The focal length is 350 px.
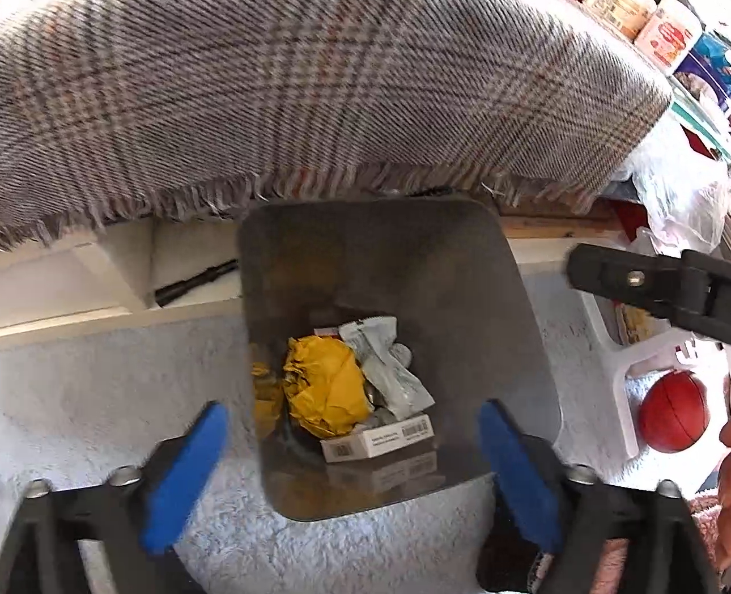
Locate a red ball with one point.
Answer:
[674,413]

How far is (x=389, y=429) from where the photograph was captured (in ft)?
1.003

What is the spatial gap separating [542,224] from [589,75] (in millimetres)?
378

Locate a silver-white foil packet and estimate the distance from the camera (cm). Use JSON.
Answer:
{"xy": [389, 368], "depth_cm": 36.6}

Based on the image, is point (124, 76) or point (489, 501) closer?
point (124, 76)

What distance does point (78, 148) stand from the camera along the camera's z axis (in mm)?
120

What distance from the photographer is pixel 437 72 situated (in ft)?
0.484

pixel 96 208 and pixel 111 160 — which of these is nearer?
pixel 111 160

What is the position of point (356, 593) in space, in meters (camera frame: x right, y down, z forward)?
(-0.008, 0.351, 0.304)

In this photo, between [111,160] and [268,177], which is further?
[268,177]

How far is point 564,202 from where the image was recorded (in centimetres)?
28.2

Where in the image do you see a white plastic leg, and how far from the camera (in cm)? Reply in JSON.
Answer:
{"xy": [621, 365], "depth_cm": 47.8}

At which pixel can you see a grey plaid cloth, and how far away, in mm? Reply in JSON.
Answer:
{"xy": [270, 81], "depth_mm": 134}

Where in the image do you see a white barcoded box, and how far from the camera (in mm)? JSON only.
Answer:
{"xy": [378, 440], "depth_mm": 293}

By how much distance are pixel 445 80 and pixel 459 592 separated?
0.530 metres

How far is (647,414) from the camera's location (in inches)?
17.50

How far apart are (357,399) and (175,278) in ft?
0.803

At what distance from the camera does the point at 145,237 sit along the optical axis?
33.2 cm

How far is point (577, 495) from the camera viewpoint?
0.062 m

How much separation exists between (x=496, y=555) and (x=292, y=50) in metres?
0.521

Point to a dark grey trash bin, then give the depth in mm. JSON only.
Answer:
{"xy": [389, 246], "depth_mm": 298}

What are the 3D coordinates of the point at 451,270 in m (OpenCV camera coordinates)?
(0.077, -0.024, 0.304)

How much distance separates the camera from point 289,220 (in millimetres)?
229
